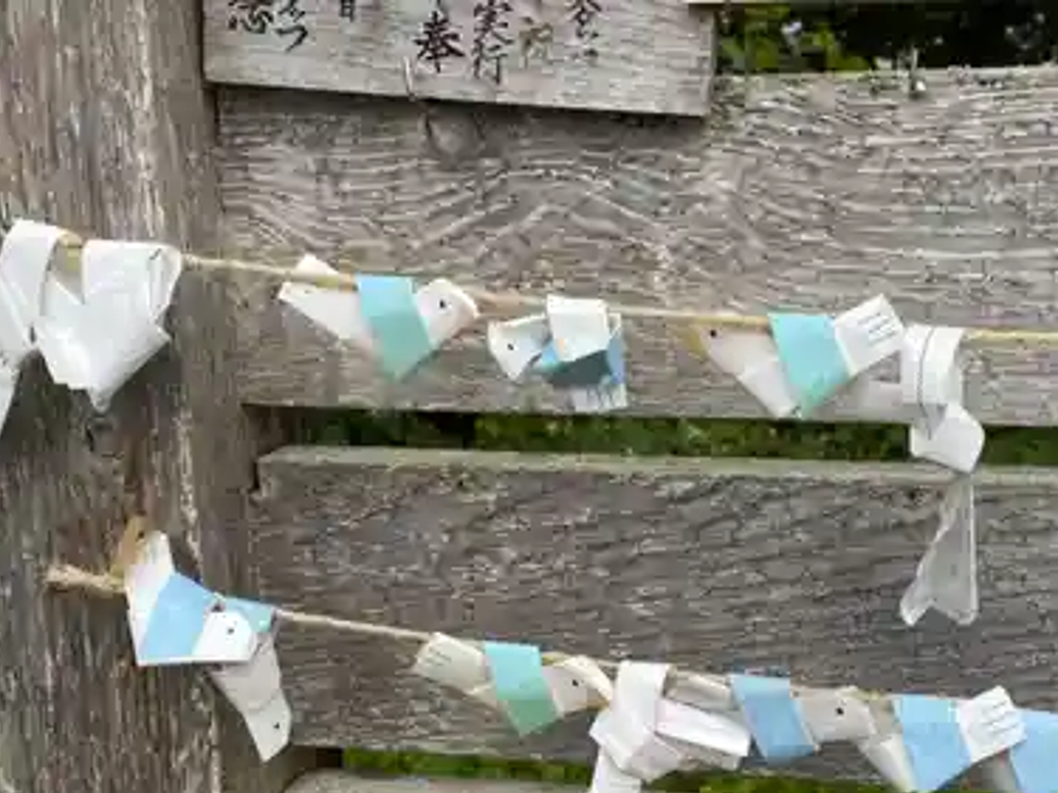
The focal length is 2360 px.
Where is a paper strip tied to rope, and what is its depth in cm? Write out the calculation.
Position in the image: (952, 452)
Edges: (935, 328), (952, 619)
Size in the image = sqrt((952 - 935)^2 + (619 - 328)^2) = 291 px
Real size: about 13.3 cm
Depth = focal length * real size / size in the image = 2360 * 13.3 / 291 = 107.9 cm
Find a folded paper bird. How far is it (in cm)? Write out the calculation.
Position in the image: (207, 639)
Edges: (128, 543), (292, 726)
Size in the image = sqrt((292 - 128)^2 + (726 - 543)^2) = 246 px
Real size: about 12.6 cm
Depth = focal length * real size / size in the image = 2360 * 12.6 / 246 = 120.9 cm
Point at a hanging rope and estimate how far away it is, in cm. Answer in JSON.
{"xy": [760, 323], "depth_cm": 108.8}
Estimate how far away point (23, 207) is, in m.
1.201
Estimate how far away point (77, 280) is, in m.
1.173
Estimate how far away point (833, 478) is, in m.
1.200
